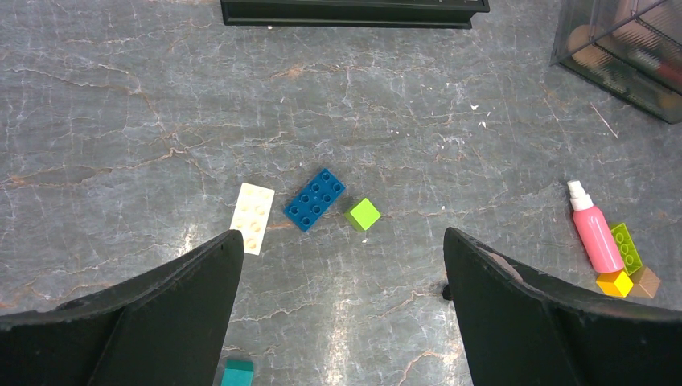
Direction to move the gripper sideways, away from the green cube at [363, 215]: left.
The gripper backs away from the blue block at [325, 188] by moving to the right.
